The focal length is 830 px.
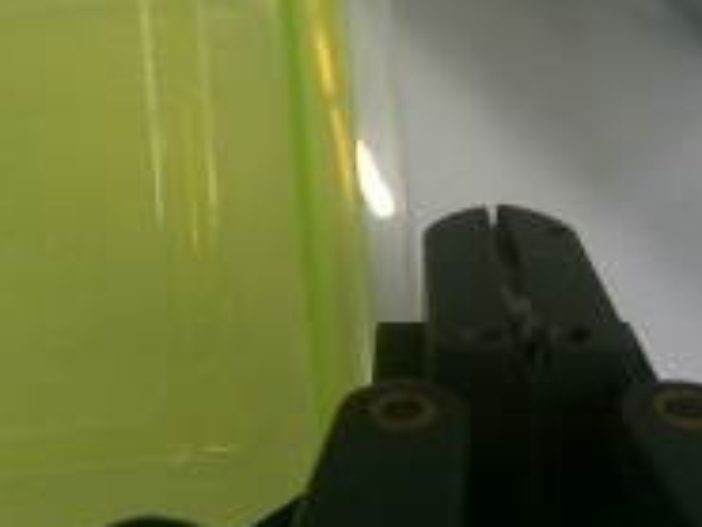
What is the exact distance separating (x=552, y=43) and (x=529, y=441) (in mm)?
95

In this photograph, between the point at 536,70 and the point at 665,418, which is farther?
the point at 536,70

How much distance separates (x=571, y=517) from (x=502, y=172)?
0.08m

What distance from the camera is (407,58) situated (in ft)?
0.50

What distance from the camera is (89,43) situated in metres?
0.14

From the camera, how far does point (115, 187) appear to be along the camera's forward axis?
0.14 metres

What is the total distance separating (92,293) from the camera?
0.14 metres

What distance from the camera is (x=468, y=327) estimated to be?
0.263ft

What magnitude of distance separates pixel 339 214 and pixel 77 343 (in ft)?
0.16

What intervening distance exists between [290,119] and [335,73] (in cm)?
1.1

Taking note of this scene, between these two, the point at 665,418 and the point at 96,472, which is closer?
the point at 665,418

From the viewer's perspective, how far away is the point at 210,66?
0.14m

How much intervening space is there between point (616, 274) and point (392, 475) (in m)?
0.10

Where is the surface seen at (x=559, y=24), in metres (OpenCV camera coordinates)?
(0.039, -0.045, 0.150)

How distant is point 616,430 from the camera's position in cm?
7.1

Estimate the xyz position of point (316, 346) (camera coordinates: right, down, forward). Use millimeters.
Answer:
(-5, 13, 131)

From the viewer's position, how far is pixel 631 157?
0.15m

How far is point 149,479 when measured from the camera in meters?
0.14

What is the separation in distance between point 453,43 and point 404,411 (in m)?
0.10

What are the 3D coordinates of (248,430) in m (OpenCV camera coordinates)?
(-0.016, 0.027, 0.135)

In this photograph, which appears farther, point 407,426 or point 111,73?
point 111,73
